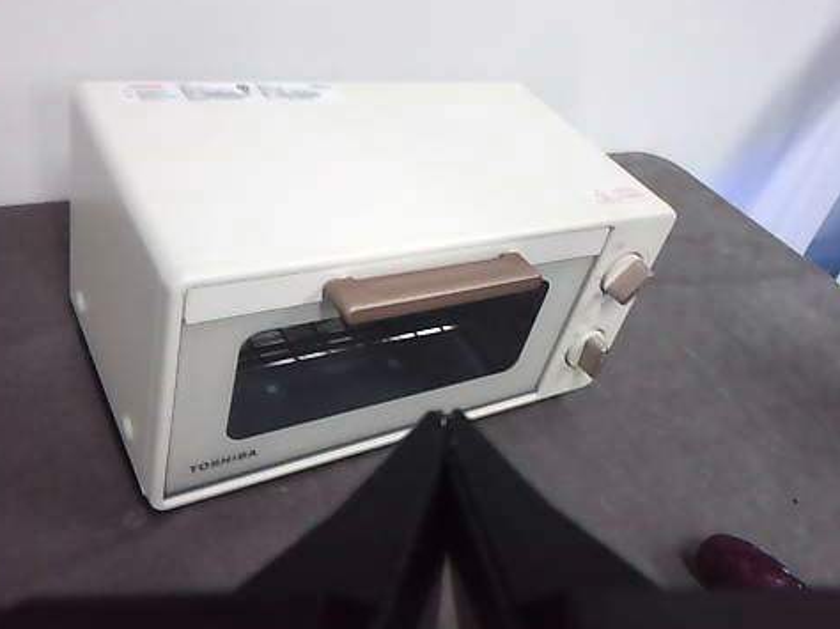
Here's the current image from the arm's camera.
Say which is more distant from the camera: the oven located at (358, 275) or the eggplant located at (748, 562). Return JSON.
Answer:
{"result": "eggplant"}
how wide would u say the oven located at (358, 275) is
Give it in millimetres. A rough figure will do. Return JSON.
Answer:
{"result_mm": 267}
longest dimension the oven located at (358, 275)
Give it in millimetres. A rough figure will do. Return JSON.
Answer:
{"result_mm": 403}
